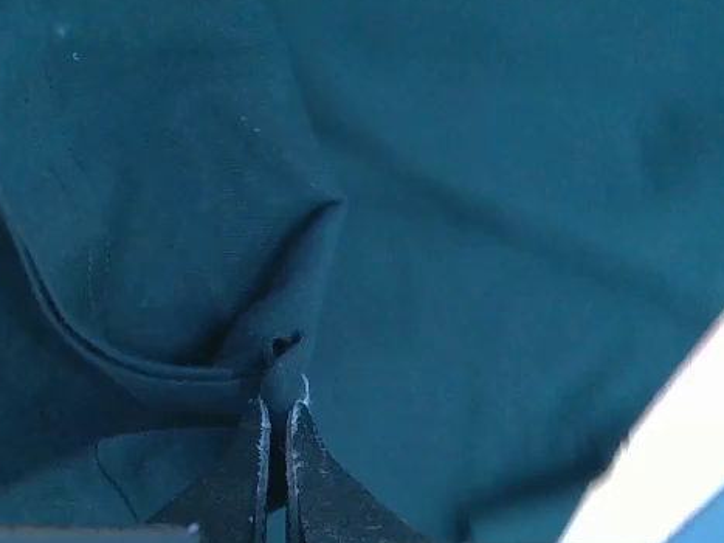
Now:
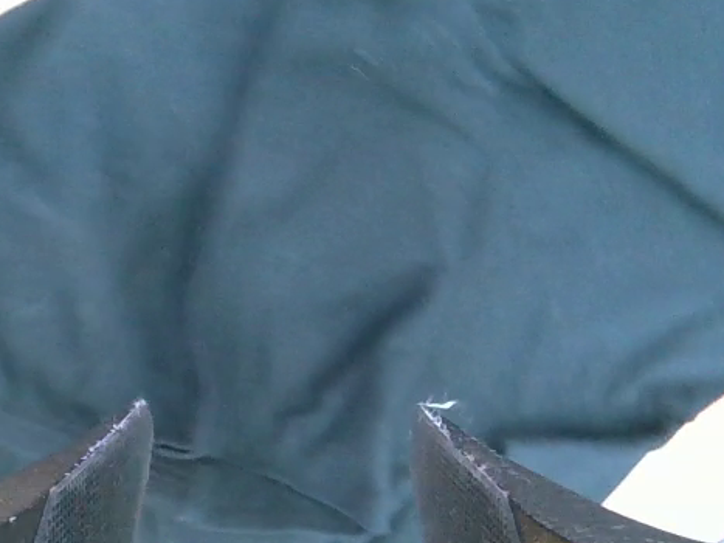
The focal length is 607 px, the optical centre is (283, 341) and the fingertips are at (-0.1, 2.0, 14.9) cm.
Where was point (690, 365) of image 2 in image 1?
[614, 395]
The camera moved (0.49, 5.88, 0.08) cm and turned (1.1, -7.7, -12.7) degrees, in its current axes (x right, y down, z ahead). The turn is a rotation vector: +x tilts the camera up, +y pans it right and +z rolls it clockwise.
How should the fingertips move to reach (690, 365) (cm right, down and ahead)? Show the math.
In image 1: (614, 395)
Lens distortion: small
With the camera's turn undone = (614, 395) rotated by (-1.1, 7.7, 12.7) degrees = (706, 499)
Parallax in y = 499 - 365 = 134 px
Pixels from centre = 499 - 341 = 158 px
Depth = (focal length * move down - pixels from centre * move ahead) / parallax = (607 * 5.88 - 158 * 0.08) / 134 = (3569.16 - 12.64) / 134 = 3556.52 / 134 = 26.5 cm
Right of the camera: about 18.0 cm
Down from the camera: about 1.1 cm
From the fingertips = (right, down, depth) - fingertips = (18.0, 1.1, 26.5) - (-0.1, 2.0, 14.9) = (18.1, -0.9, 11.6) cm
Between the fingers? no
